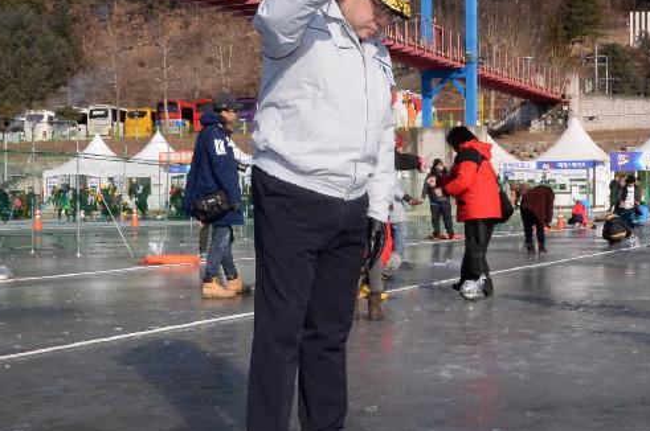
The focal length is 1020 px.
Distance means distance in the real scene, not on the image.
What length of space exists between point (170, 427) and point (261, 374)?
0.94 metres

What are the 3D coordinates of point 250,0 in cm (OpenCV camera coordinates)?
(-231, -672, 3201)

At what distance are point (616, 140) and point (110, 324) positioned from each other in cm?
5510

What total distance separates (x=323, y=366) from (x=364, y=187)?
0.59 m

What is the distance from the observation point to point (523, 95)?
60.0 meters

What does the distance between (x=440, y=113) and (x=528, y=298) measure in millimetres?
65070

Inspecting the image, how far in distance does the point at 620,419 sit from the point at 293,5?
7.09ft

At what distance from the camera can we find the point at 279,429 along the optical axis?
122 inches

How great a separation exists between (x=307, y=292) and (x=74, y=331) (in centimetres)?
394

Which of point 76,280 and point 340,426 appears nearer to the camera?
point 340,426

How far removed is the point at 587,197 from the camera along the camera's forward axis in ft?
103

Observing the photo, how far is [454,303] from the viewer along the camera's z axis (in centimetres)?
834

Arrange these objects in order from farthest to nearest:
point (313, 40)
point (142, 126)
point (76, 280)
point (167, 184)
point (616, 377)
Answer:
1. point (142, 126)
2. point (167, 184)
3. point (76, 280)
4. point (616, 377)
5. point (313, 40)

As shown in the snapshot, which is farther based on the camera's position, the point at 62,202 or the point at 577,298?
the point at 62,202

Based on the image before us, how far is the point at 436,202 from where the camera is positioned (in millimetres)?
19792

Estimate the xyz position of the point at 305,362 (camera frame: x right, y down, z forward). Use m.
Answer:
(-0.06, 0.47, 3.30)

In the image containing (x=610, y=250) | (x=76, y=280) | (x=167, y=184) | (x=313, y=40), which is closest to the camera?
(x=313, y=40)

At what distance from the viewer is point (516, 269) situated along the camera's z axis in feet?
39.8

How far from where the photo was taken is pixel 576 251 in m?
15.5

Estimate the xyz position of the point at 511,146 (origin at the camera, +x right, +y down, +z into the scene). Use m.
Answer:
(10.86, -4.04, 59.01)

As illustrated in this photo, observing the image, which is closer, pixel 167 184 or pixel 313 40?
pixel 313 40

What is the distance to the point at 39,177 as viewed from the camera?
1750cm

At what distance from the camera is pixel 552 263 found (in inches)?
507
